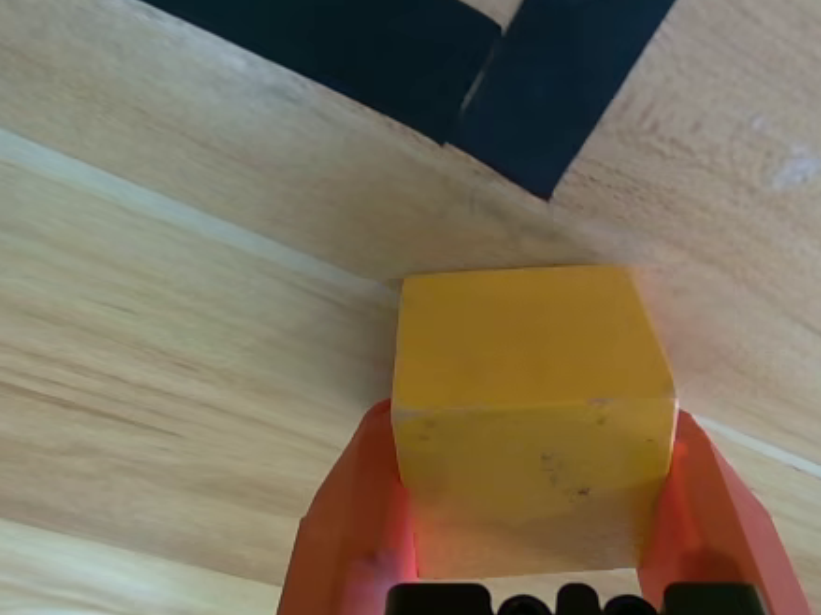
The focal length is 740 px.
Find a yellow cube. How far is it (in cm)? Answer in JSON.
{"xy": [533, 378], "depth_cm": 11.1}
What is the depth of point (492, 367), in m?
0.113
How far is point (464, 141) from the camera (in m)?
0.117
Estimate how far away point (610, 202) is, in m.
0.126
